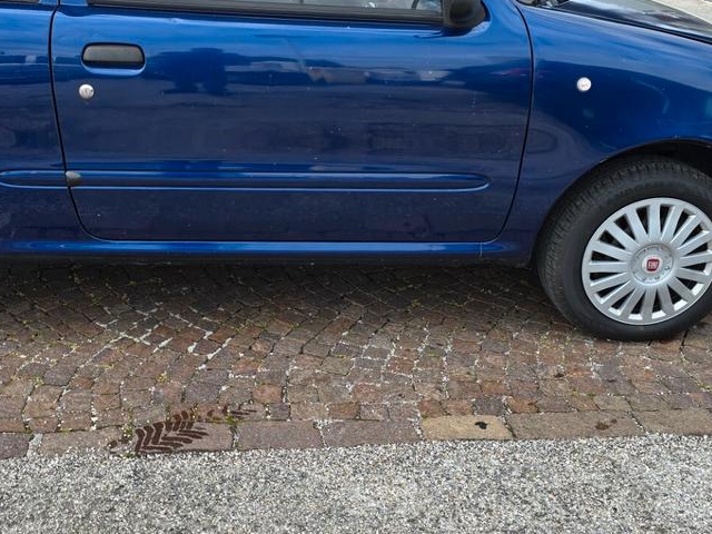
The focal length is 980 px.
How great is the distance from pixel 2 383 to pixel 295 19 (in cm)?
161

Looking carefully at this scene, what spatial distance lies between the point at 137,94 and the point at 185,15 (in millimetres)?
311

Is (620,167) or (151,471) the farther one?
(620,167)

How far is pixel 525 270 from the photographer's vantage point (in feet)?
14.5

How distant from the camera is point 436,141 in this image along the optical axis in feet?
11.2

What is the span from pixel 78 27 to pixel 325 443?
5.15 ft

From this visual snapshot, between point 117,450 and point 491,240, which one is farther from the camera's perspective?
point 491,240

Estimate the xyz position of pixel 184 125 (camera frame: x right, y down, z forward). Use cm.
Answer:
(-58, -48, 325)

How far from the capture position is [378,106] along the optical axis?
131 inches

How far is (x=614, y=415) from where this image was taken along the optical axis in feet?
11.2

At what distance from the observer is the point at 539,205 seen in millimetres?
3603

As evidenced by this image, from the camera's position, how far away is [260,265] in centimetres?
380

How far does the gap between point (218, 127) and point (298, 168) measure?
32 cm

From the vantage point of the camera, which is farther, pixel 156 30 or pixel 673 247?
pixel 673 247

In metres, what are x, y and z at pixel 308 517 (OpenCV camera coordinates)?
(-0.14, 0.70, 2.84)

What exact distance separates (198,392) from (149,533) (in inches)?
27.4

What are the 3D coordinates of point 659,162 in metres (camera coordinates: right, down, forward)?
(1.07, -0.38, 3.64)

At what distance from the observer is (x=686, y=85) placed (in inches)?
137

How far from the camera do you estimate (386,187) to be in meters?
3.47

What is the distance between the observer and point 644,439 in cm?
330

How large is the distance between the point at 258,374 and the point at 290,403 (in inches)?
8.1
